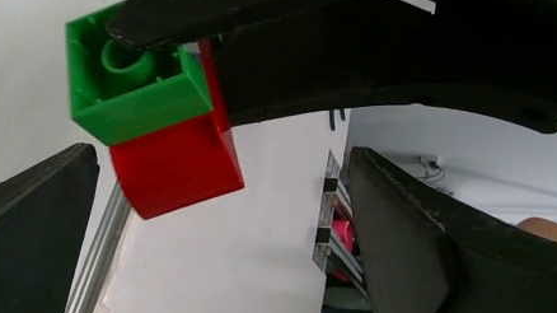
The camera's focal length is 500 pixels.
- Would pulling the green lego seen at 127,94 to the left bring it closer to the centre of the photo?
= no
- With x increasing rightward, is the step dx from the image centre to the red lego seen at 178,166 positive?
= no
